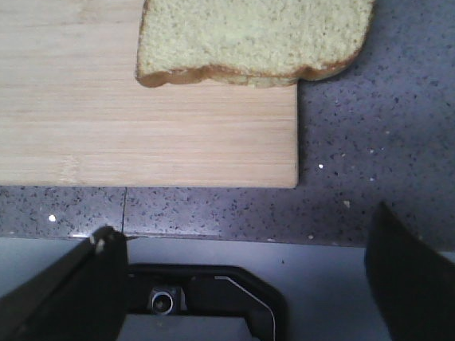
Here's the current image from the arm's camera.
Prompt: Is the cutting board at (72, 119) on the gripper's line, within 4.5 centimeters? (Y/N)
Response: N

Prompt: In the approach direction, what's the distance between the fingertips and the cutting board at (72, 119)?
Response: 14.8 centimeters

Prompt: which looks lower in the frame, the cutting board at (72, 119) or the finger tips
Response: the finger tips

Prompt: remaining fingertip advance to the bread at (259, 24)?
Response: 15.0 centimeters

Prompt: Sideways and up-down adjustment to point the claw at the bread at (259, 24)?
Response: 1.0 centimeters to the right, 5.6 centimeters up

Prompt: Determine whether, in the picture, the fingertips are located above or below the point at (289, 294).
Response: above

